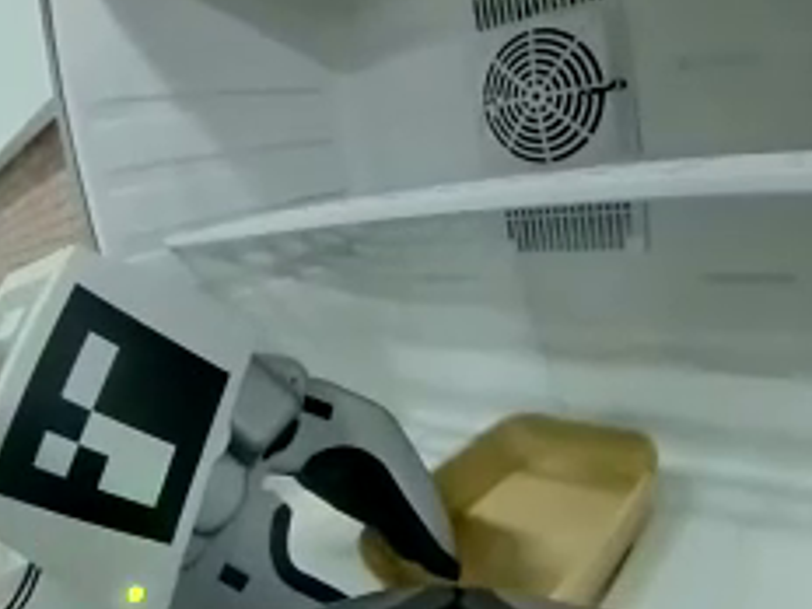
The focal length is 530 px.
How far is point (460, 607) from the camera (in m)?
0.10
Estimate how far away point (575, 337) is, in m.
0.36
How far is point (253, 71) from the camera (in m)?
0.33
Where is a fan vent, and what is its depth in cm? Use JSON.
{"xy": [551, 89], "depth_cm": 30.4}
